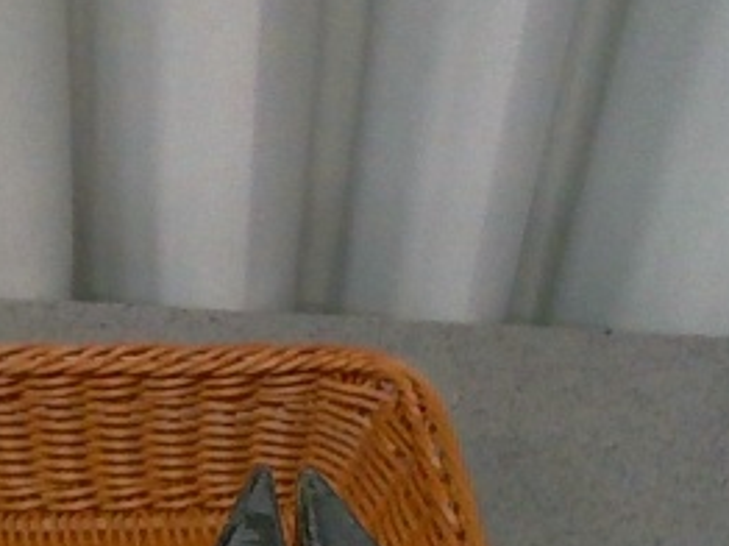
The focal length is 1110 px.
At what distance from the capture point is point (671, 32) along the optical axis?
536 millimetres

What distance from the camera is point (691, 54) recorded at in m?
0.535

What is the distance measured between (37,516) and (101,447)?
0.037 metres

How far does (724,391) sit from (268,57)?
275mm

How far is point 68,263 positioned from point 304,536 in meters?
0.494

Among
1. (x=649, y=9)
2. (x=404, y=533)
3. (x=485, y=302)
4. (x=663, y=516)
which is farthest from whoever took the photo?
(x=485, y=302)

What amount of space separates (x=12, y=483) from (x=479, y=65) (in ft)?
0.900

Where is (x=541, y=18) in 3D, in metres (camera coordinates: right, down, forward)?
(0.075, -0.111, 0.502)

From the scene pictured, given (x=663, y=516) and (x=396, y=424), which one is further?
(x=663, y=516)

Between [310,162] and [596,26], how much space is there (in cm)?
14.7

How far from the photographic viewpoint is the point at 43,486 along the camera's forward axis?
0.420 metres

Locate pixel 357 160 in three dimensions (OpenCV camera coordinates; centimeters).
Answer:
(-0.5, -5.7, 56.3)

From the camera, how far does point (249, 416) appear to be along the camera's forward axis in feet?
1.413

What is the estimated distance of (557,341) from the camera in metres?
0.592

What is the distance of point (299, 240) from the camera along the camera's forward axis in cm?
57.0

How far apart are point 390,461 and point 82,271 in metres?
0.234

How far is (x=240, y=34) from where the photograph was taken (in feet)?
1.560

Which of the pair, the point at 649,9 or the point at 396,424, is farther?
the point at 649,9

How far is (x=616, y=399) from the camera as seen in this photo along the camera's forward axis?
55.6cm

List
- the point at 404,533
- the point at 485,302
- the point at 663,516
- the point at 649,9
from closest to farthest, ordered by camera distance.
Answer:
the point at 404,533
the point at 663,516
the point at 649,9
the point at 485,302

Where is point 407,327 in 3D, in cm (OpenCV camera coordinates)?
(2.1, 2.8, 59.0)

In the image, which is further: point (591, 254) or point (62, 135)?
point (591, 254)

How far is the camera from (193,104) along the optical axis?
500mm
